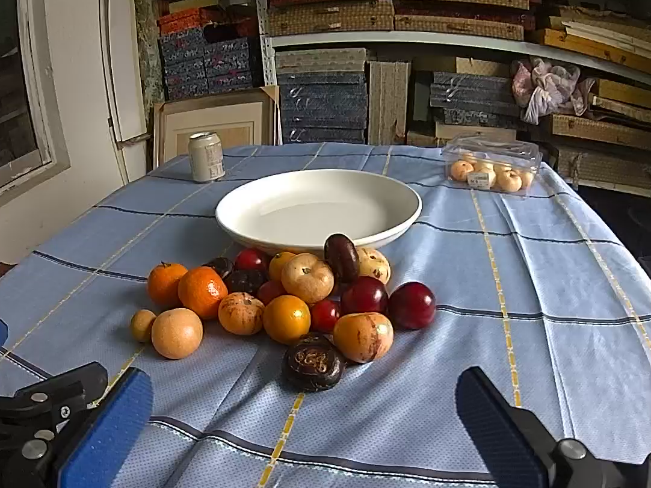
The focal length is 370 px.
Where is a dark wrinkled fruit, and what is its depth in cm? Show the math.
Position in the image: (313, 364)
Edge pixels: (292, 344), (332, 385)
Size in the image = sqrt((332 - 292)**2 + (385 - 344)**2) = 57 px
Physical size ~ 4.2 cm
Distance from the camera = focal length * physical size / size in the image = 370 * 4.2 / 57 = 27.3 cm
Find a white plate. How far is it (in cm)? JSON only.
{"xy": [293, 209], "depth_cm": 51.6}
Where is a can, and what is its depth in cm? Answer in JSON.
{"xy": [203, 144], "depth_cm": 64.3}
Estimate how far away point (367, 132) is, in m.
1.528
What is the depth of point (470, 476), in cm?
18.1
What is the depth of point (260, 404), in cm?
24.3
